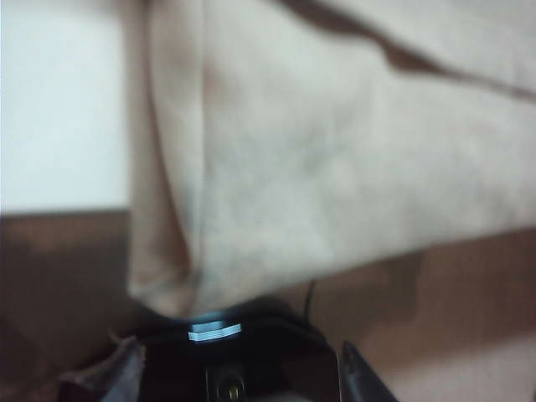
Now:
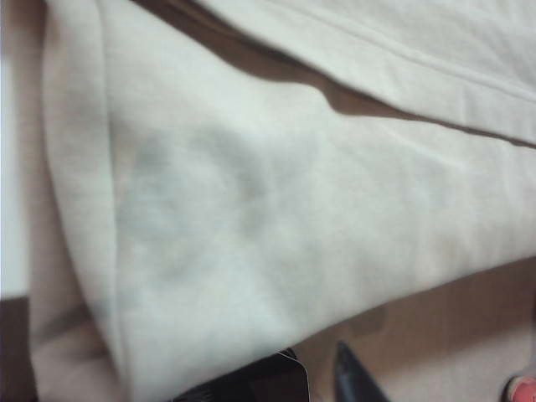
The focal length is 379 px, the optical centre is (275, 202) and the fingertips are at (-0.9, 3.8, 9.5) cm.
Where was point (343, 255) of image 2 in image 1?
[391, 199]
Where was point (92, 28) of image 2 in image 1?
out of view
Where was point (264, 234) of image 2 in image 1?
[321, 174]
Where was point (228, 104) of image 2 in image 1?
[298, 60]
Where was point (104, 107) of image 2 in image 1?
[200, 53]
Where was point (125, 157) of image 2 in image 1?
[213, 95]
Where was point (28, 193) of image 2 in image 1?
[134, 125]
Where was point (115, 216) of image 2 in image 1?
[203, 142]
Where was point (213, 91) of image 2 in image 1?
[287, 48]
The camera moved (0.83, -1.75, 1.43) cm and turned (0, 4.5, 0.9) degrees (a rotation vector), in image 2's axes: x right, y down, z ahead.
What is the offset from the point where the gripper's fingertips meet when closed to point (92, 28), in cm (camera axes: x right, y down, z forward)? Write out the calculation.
In image 1: out of view, so can't triangulate
Depth ≈ 7.7 cm
Right of the camera = (x − centre x) × depth ÷ focal length = (92 − 275) × 7.7 ÷ 379 = -3.7 cm
Down from the camera = (y − centre y) × depth ÷ focal length = (28 − 202) × 7.7 ÷ 379 = -3.5 cm
From the fingertips = (right, down, depth) − fingertips = (-3.7, -3.5, 7.7) − (-0.9, 3.8, 9.5) = (-2.8, -7.3, -1.8) cm
Is that point where the fingertips would close? no
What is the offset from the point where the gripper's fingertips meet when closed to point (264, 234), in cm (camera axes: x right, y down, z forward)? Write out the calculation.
In image 1: (321, 174)
Lens distortion: small
Corrected for the turn = (321, 174) rotated by (0, -4.5, -0.9) degrees = (291, 174)
Parallax in y = 174 − 234 = -60 px
Pixels from centre = 174 − 202 = -28 px
Depth = (focal length × move down − pixels from centre × move ahead) ÷ parallax = (379 × (-1.75) − (-28) × 1.43) ÷ (-60) = (-663.25 − (-40.04)) ÷ (-60) = -623.21 ÷ (-60) = 10.4 cm
Right of the camera = (x − centre x) × depth ÷ focal length = (264 − 275) × 10.4 ÷ 379 = -0.3 cm
Down from the camera = (y − centre y) × depth ÷ focal length = (234 − 202) × 10.4 ÷ 379 = 0.9 cm
From the fingertips = (right, down, depth) − fingertips = (-0.3, 0.9, 10.4) − (-0.9, 3.8, 9.5) = (0.6, -2.9, 0.9) cm
Is that point where the fingertips would close? no
